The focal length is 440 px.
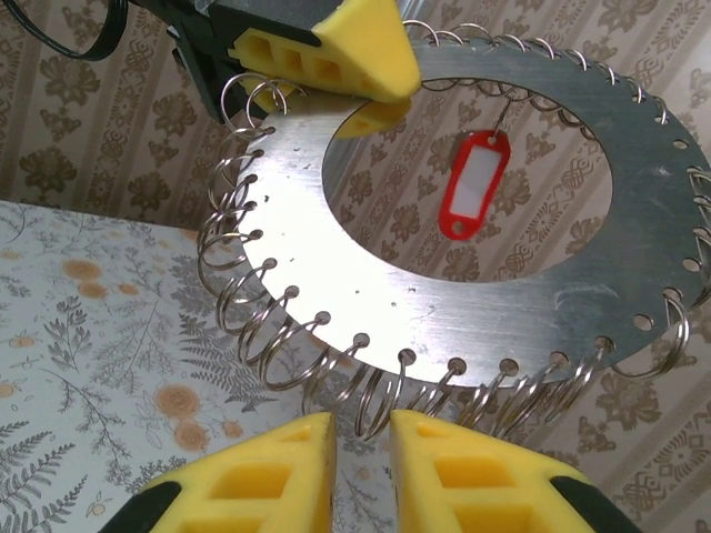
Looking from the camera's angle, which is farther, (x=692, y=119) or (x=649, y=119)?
(x=692, y=119)

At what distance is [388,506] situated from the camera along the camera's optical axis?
410 mm

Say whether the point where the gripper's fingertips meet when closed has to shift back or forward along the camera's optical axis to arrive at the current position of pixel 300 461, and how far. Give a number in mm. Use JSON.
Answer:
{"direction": "back", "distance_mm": 24}

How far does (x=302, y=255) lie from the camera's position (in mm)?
116

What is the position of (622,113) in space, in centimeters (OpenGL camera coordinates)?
(8.4, 4.9, -13.7)

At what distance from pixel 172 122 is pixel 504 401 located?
720 mm

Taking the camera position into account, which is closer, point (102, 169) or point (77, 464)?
point (77, 464)

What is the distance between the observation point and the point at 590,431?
21.02 inches

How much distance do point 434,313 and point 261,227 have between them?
5.4 cm

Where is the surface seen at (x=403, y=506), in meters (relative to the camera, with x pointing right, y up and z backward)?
(0.008, -0.040, -0.072)

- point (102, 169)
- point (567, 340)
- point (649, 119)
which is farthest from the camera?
point (102, 169)

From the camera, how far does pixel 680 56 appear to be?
495mm

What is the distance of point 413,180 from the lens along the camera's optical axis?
0.78 metres

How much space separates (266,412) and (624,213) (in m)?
0.40

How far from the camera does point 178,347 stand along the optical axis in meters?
0.46

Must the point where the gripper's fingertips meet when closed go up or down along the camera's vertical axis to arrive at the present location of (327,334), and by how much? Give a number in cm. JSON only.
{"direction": "up", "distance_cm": 1.9}

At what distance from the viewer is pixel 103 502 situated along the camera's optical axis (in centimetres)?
29.6

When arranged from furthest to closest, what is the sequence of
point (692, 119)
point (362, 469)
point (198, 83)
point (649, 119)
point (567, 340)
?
point (692, 119), point (362, 469), point (198, 83), point (649, 119), point (567, 340)

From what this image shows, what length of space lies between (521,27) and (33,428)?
746 millimetres

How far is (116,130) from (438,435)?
0.72 meters

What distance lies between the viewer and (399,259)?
776 mm

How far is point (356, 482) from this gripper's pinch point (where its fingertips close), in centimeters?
36.8

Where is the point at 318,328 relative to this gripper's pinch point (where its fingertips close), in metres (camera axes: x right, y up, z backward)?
(-0.011, 0.021, -0.012)

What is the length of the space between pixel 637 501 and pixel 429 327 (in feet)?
1.83

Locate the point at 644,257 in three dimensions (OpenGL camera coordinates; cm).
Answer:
(7.2, 0.2, -10.9)

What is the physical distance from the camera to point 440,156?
2.431 ft
